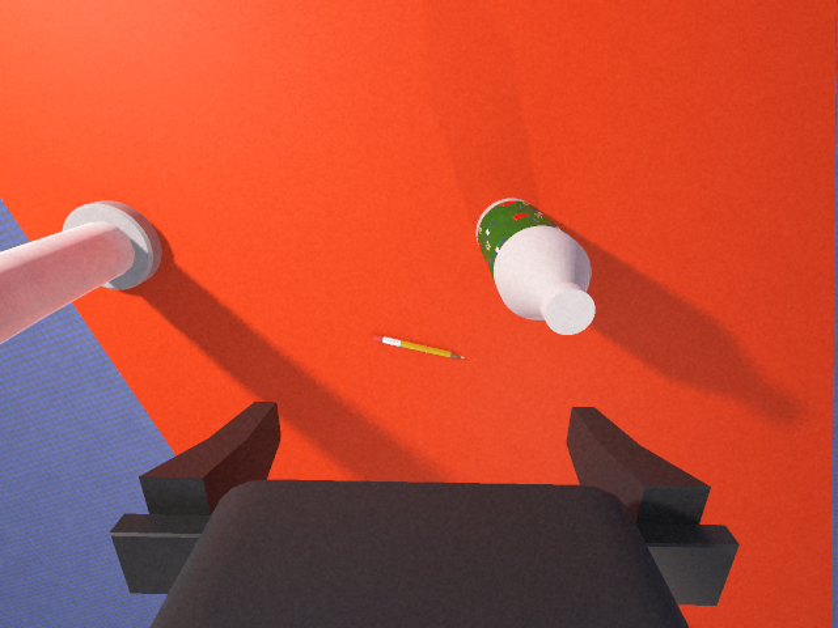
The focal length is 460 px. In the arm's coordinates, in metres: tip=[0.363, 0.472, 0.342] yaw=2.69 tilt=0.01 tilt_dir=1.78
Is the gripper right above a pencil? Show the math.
Pencil: pixel (415, 347)
Going straight down, the gripper lands at: (423, 214)
Error right in the image ≈ -0.006 m
Error up in the image ≈ -0.148 m
Image right, in the arm's axes = (cos(yaw), sin(yaw)) = (cos(2.69), sin(2.69)) = (-0.900, 0.436)
Image up, in the arm's axes = (-sin(yaw), cos(yaw)) = (-0.436, -0.900)
Move = error right * image right + error up * image up = -0.006 * (-0.900, 0.436) + (-0.148) * (-0.436, -0.900) = (0.070, 0.131) m
New position = tip + move = (0.363, 0.472) + (0.070, 0.131) = (0.433, 0.603) m
Length of the move = sqrt(0.070^2 + 0.131^2) = 0.149 m
Lined up (within 0.02 m)? 0.149 >= 0.02, so no
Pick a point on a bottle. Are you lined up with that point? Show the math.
Bottle: pixel (536, 266)
Going straight down, the gripper lands at: (423, 214)
Error right in the image ≈ 0.076 m
Error up in the image ≈ -0.001 m
Image right, in the arm's axes = (cos(yaw), sin(yaw)) = (cos(2.69), sin(2.69)) = (-0.900, 0.436)
Image up, in the arm's axes = (-sin(yaw), cos(yaw)) = (-0.436, -0.900)
Move = error right * image right + error up * image up = 0.076 * (-0.900, 0.436) + (-0.001) * (-0.436, -0.900) = (-0.068, 0.034) m
New position = tip + move = (0.363, 0.472) + (-0.068, 0.034) = (0.295, 0.506) m
Length of the move = sqrt((-0.068)^2 + 0.034^2) = 0.076 m
Lined up (within 0.02 m)? 0.076 >= 0.02, so no
